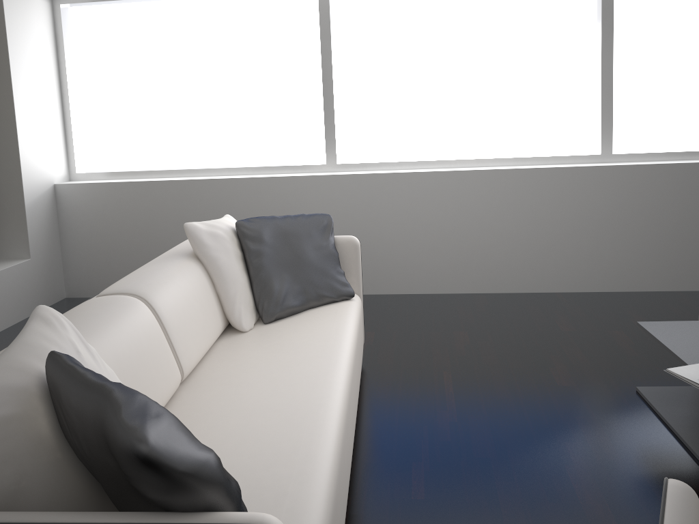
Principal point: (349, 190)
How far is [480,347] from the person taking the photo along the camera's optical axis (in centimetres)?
324

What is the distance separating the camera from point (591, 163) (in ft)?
13.9

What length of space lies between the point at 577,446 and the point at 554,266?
2.02m

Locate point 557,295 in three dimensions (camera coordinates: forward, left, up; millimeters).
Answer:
(4098, -1417, -717)

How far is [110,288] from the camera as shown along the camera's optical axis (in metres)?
2.11

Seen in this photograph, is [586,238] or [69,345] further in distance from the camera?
[586,238]

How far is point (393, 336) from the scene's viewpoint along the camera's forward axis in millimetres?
3453

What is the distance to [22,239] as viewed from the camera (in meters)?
4.16

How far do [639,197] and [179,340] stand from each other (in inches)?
127

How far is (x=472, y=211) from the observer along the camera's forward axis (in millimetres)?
4153

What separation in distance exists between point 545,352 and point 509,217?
1.20 metres

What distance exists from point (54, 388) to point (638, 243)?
3833 mm

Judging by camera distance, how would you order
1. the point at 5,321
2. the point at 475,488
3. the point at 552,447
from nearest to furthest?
the point at 475,488
the point at 552,447
the point at 5,321

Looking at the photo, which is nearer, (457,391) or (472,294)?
(457,391)

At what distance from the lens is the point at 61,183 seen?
4.46 meters

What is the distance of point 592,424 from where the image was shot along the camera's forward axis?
2.40 metres

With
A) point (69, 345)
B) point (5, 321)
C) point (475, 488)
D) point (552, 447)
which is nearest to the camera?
point (69, 345)

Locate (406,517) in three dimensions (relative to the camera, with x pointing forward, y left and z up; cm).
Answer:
(189, -18, -103)

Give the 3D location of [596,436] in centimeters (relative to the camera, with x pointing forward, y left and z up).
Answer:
(231, -95, -95)

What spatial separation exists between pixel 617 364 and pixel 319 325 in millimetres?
1521

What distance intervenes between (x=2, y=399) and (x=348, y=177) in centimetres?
316

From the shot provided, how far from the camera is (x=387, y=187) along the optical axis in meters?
4.20

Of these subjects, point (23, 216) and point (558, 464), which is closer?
point (558, 464)
